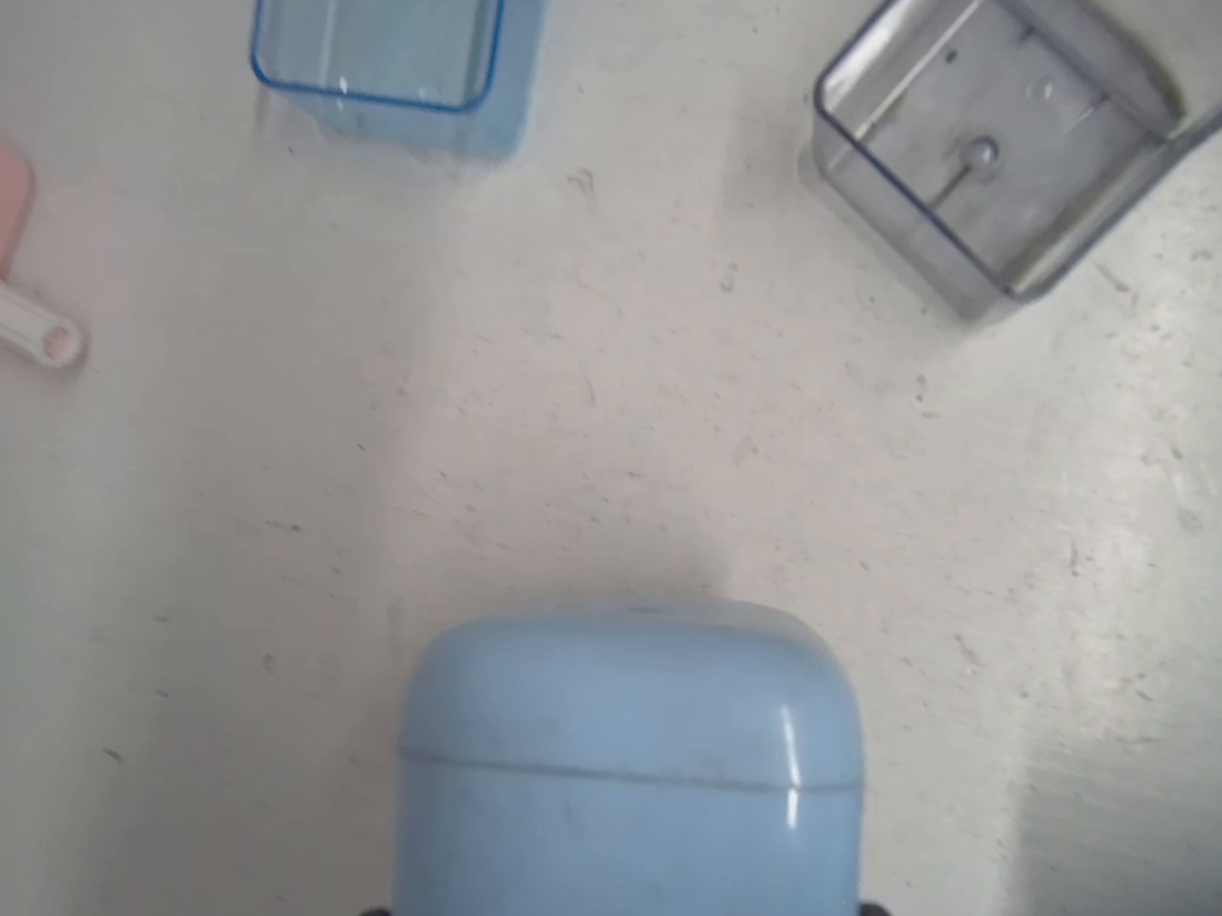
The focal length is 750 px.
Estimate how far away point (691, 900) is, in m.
0.074
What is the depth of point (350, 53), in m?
0.170
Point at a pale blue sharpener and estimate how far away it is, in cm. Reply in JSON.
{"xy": [624, 803], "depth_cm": 7.4}
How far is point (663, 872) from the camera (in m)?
0.074
